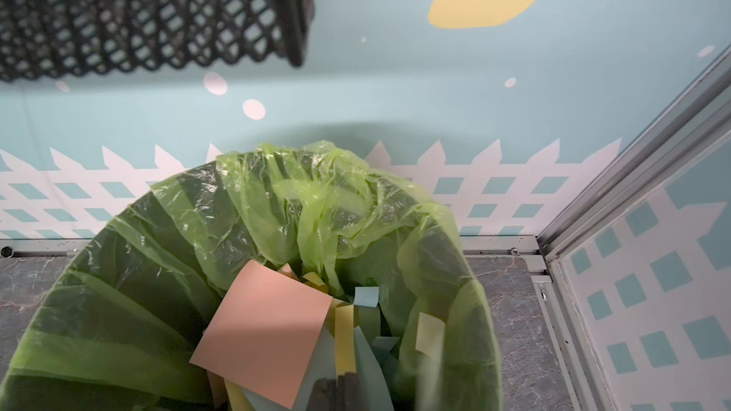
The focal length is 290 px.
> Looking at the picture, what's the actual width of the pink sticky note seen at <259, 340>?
My estimate is 77 mm.
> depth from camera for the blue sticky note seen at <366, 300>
Around 226 mm.
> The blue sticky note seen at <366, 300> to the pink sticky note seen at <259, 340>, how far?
About 83 mm apart.
